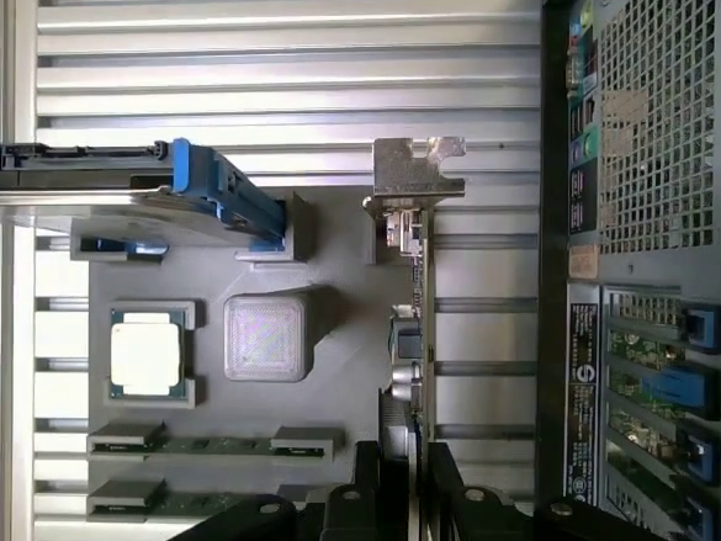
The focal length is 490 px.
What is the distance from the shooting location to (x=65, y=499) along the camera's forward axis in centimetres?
30.8

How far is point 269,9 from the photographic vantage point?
0.987 ft

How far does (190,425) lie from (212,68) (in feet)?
0.73

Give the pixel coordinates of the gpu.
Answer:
(414,325)

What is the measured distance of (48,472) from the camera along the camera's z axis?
0.31m

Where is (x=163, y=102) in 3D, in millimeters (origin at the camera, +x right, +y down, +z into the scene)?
(-125, -106, 306)

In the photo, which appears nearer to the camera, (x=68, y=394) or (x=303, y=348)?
(x=303, y=348)

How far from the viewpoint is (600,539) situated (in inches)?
3.19

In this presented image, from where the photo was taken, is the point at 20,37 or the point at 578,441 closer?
the point at 578,441

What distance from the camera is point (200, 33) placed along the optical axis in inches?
11.98

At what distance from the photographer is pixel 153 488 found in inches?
11.13

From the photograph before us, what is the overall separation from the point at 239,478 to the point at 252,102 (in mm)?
228

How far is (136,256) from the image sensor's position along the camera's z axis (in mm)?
278

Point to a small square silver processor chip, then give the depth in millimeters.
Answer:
(152, 355), 280 millimeters

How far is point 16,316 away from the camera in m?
0.31

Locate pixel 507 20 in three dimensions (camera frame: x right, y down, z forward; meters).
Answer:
(0.088, -0.151, 0.289)

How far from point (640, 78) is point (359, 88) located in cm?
15.7

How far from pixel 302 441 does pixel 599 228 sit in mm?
190

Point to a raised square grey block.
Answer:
(266, 335)

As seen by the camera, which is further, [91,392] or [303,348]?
[91,392]
